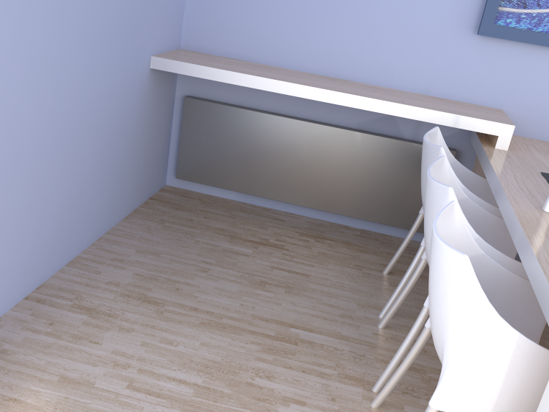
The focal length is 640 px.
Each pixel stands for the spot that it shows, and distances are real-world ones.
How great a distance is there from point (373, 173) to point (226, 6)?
1.24m

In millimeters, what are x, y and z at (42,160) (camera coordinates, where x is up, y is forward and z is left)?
(172, 2400, 884)

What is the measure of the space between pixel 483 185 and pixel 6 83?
6.94 ft

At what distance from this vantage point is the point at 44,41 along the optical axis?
2.24 meters

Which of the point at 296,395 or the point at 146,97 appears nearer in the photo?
the point at 296,395

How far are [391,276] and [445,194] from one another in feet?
4.11

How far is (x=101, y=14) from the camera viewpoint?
8.66 feet

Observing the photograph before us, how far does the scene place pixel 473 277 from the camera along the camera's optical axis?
1.53 m

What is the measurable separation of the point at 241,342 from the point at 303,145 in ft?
5.01

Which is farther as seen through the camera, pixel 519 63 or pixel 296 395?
pixel 519 63

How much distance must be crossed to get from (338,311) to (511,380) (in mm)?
1274

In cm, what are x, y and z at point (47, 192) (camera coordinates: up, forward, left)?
(5, 250, 90)

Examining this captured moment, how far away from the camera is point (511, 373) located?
5.18 feet

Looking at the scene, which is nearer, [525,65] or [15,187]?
[15,187]

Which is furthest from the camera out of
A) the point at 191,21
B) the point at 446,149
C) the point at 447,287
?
the point at 191,21

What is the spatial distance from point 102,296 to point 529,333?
1.62 metres

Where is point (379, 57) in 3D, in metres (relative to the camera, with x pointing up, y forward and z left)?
(0.80, 3.52, -0.57)

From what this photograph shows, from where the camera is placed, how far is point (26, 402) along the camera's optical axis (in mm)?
1927

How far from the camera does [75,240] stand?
284 centimetres

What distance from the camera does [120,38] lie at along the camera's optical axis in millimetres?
2868

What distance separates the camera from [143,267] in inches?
114

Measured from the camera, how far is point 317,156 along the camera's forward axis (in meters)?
3.67

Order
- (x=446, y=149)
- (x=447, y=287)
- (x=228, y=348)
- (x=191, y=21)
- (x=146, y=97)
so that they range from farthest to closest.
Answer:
(x=191, y=21) → (x=146, y=97) → (x=446, y=149) → (x=228, y=348) → (x=447, y=287)
